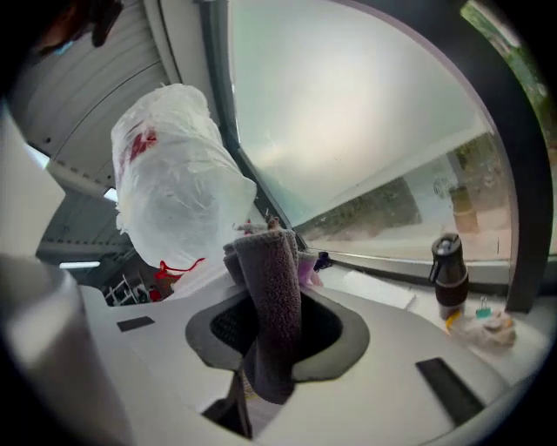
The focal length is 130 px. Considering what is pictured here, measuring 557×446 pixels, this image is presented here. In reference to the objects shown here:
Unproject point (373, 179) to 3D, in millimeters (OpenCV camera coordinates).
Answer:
(337, -143, 404)

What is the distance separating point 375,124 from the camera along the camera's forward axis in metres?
0.276

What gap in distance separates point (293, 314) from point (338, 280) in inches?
28.99

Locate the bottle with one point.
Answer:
(450, 277)

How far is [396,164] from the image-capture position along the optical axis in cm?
29.6

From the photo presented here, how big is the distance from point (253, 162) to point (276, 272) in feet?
5.498

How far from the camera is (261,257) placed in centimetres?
6.9

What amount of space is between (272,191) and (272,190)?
24mm

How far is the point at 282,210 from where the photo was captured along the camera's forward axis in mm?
1636

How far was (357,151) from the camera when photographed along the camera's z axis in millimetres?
391

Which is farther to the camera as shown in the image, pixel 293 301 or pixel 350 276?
pixel 350 276

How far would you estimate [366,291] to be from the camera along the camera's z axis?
474mm

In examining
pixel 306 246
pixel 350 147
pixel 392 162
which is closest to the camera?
pixel 392 162

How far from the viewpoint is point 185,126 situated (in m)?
0.171

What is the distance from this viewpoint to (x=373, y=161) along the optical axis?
36.1 centimetres

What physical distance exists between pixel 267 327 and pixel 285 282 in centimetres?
3.7

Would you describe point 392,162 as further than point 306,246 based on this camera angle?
No

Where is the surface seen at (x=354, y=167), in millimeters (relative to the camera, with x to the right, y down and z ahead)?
(287, -200, 447)

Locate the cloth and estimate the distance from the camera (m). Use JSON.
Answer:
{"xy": [271, 296], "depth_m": 0.073}
